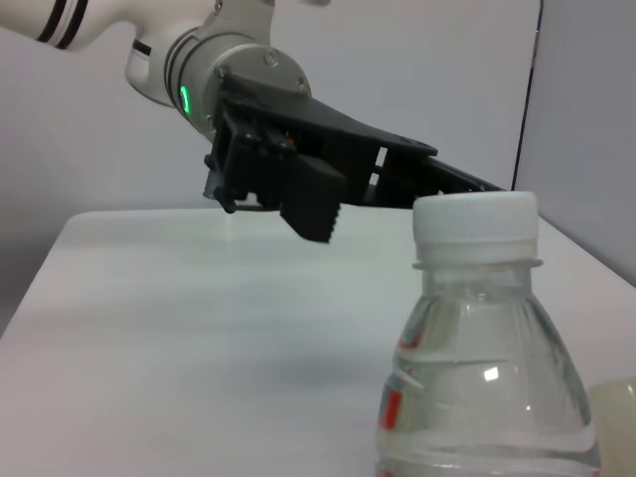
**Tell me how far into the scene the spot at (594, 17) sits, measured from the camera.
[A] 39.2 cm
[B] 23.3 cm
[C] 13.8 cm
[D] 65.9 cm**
[D]

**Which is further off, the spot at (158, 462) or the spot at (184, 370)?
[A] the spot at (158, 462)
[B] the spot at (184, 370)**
[B]

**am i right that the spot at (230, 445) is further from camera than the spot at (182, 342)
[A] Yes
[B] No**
[B]

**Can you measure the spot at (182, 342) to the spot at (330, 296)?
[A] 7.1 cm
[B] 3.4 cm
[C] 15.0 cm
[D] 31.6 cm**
[C]

